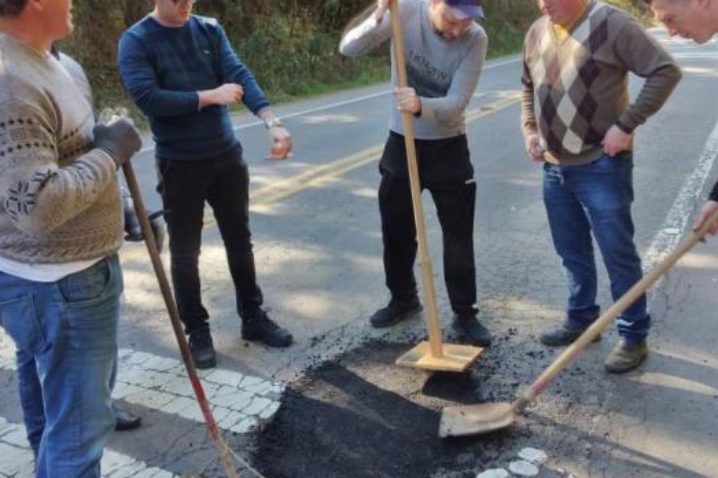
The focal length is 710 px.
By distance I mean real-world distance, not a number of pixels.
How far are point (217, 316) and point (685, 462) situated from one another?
2767mm

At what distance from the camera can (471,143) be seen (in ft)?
29.8

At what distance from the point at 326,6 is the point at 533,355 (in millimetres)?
16794

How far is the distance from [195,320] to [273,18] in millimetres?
14040

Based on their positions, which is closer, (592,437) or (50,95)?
(50,95)

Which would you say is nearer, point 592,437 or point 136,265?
point 592,437

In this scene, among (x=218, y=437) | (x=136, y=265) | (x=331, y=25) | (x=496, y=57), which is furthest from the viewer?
(x=496, y=57)

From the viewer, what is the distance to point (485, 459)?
9.72ft

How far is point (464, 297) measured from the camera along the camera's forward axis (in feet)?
13.3

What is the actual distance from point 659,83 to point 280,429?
7.80ft

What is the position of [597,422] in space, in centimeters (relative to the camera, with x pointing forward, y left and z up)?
(318, -107, -82)

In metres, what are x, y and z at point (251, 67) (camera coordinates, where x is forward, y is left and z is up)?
(15.36, 2.31, 3.70)

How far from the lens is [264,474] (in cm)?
295

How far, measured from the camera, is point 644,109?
330 cm

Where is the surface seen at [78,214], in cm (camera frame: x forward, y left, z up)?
(219, 85, 7)

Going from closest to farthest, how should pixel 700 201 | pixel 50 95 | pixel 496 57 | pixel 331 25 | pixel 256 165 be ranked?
pixel 50 95 → pixel 700 201 → pixel 256 165 → pixel 331 25 → pixel 496 57

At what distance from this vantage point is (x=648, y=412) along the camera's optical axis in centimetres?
323

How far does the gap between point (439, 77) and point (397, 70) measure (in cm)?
34

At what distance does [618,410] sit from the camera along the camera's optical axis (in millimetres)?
3263

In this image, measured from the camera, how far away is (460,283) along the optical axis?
4040 mm

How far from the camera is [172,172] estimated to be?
12.4 feet

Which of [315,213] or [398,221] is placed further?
[315,213]

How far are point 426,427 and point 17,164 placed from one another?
2057mm
